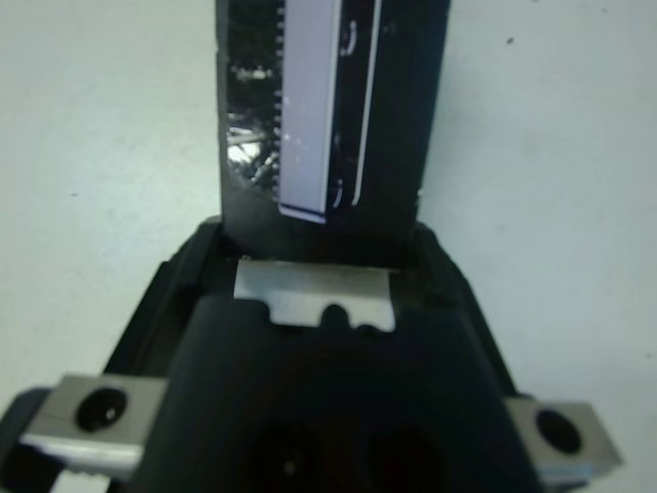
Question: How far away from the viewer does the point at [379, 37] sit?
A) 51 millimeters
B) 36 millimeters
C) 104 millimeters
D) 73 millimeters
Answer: D

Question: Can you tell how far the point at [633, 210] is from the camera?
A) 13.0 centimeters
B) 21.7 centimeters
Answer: A

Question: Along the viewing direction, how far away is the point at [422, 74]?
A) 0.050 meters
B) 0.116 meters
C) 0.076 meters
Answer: C

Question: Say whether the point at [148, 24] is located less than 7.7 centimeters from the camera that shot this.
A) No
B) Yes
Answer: A

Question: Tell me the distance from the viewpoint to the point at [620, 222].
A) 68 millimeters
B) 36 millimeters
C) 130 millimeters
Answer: C

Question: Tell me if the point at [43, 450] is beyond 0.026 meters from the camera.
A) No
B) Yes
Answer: B

